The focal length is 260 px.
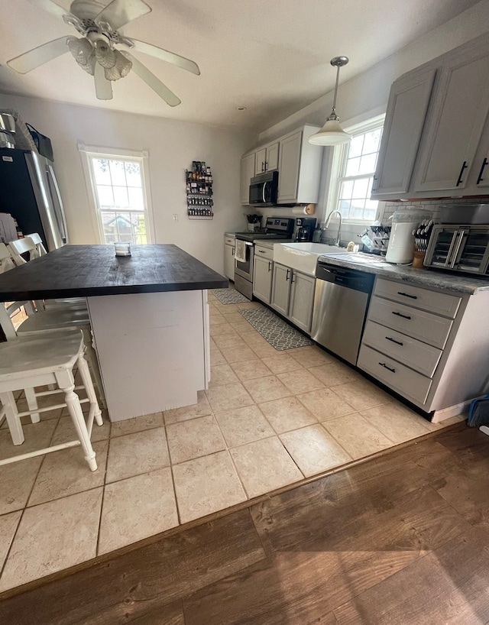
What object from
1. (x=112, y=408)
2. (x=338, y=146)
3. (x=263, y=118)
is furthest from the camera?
(x=263, y=118)

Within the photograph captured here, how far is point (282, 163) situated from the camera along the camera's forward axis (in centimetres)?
350

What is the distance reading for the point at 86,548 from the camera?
1036 millimetres

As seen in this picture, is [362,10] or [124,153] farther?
[124,153]

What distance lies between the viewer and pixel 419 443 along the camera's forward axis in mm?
1579

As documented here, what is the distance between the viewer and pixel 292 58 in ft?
7.67

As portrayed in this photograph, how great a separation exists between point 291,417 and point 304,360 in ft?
2.62

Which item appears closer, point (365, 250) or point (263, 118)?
point (365, 250)

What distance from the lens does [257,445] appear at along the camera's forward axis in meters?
1.52

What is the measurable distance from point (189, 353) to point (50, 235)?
275 cm

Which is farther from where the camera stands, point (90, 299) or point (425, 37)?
point (425, 37)

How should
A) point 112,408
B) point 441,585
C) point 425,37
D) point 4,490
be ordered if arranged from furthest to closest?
point 425,37
point 112,408
point 4,490
point 441,585

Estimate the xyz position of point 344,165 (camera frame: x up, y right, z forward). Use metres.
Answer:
(1.71, 1.16, 3.02)

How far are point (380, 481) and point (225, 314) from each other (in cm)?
249

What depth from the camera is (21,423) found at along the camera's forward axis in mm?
1551

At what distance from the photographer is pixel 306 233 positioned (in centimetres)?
339

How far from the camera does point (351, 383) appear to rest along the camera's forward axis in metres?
2.13

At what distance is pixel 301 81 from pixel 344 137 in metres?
1.17

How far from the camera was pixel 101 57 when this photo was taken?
156 centimetres

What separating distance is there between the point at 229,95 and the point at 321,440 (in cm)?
381

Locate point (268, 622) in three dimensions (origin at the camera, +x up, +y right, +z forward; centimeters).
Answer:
(-103, 8, 86)

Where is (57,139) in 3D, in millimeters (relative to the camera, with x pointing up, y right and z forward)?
(2414, -2606, 3621)

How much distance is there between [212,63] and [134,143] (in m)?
2.05
